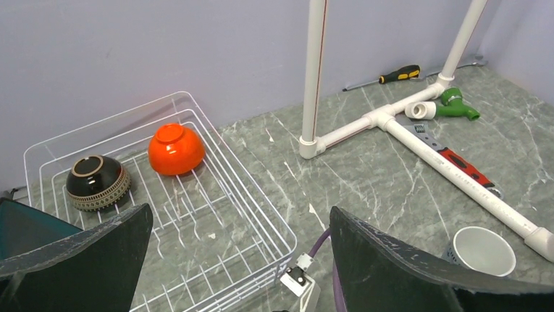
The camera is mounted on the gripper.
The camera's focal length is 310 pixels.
Question: How far should the end effector advance along its axis to be level with the orange bowl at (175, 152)?
Answer: approximately 31.1cm

Question: Left or right of the gripper: the orange bowl?
Answer: left

